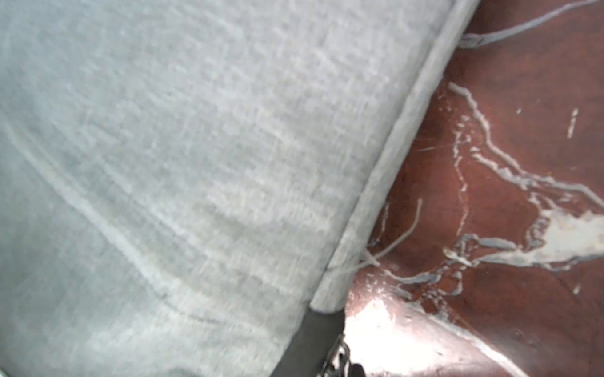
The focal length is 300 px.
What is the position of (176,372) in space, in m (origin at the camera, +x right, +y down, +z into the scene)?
(-0.037, 0.052, 0.092)

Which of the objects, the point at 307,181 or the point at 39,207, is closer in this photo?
the point at 307,181

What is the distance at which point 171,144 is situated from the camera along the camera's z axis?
84 mm

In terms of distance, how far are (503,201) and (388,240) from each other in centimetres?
4.4

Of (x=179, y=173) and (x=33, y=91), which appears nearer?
(x=179, y=173)

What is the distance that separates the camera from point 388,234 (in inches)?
4.59

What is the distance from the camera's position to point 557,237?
0.09 meters

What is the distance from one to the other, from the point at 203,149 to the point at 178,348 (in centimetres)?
5.4

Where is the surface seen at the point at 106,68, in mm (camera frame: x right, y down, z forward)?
(-55, -32, 96)

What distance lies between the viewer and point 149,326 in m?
0.09

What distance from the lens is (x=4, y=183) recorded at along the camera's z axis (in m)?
0.11

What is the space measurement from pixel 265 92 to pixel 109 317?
0.246ft

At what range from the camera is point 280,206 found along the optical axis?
7.8 cm

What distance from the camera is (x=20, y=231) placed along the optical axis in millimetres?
107

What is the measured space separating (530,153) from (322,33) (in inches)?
2.98

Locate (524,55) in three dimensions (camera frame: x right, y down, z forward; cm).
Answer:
(7.2, -4.0, 9.1)

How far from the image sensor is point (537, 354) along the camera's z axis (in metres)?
0.09

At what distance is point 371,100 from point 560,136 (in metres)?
0.06

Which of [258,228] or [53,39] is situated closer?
[258,228]

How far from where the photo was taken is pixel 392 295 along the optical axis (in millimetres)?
117
